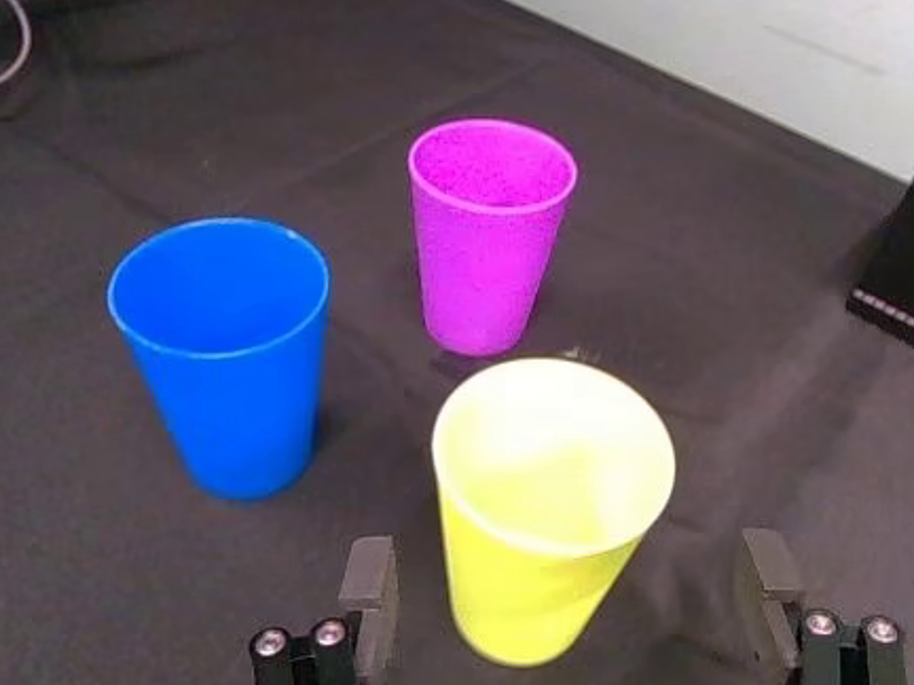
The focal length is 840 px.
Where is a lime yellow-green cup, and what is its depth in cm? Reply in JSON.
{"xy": [555, 457], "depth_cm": 25.5}
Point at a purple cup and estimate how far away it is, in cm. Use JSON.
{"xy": [494, 180], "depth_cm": 35.4}
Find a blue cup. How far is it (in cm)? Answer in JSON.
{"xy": [216, 303], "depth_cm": 28.8}
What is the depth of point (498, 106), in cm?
51.5
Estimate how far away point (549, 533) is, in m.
0.275
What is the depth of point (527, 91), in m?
0.534
